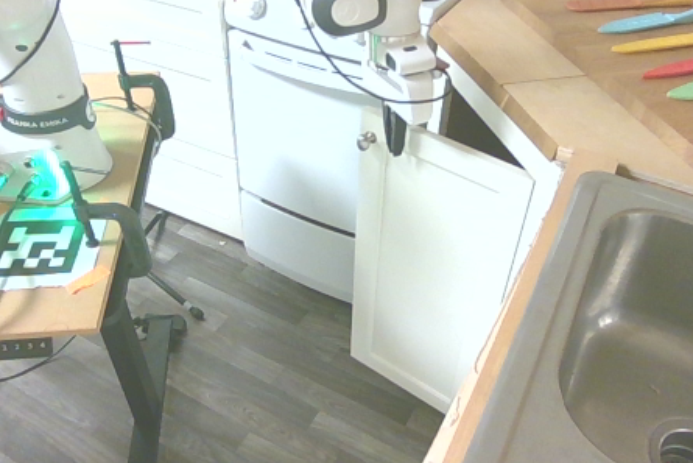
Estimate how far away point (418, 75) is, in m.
0.92
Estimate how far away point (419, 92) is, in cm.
91.9
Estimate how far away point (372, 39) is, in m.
0.94
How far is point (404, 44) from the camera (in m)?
0.93
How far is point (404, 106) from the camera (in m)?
0.95
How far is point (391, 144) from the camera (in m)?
1.05
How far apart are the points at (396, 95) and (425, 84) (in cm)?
6.4
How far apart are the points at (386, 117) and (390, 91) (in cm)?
6.8
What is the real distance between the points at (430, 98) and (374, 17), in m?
0.15
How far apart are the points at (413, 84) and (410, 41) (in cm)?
7.2
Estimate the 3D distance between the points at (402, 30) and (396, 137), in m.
0.20
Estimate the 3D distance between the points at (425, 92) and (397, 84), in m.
0.06
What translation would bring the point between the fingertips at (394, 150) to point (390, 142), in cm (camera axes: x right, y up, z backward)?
-0.9, 1.2, 1.6
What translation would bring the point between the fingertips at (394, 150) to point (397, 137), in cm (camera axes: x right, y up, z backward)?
0.4, 2.0, 2.7
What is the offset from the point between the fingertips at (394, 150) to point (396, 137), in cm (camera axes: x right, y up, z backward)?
0.1, 2.0, 2.8
